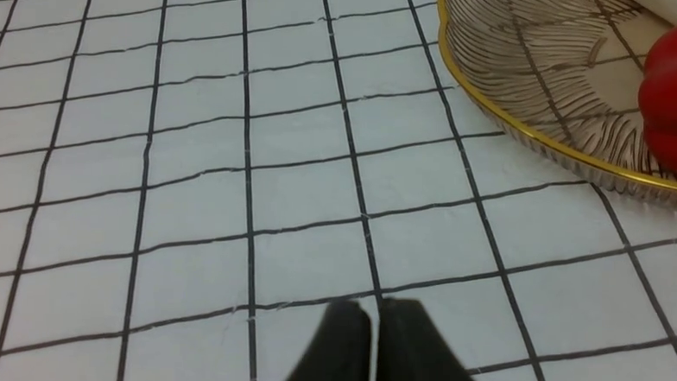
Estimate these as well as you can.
Find the distance between the plate at pixel (490, 67) and the camera. In centimeters, please.
35.3 centimeters
How far off is the spot at (141, 335) from whoever took this picture, in centimeters?
28.2 centimeters
Estimate how far from the lens the spot at (82, 47) is. In centimeters, please.
42.4 centimeters
Of the spot at (81, 136) and the spot at (200, 360), which is a longer way from the camera?
the spot at (81, 136)
Assess if the spot at (640, 47) is at a larger distance from the camera than the spot at (372, 299). Yes or no?
yes
Please verify whether the lens is less than 63 centimeters from the spot at (520, 18). Yes or no?
yes
Can you estimate how far the plate at pixel (490, 67) is from the spot at (520, 18), in centimeters?
4.8 centimeters
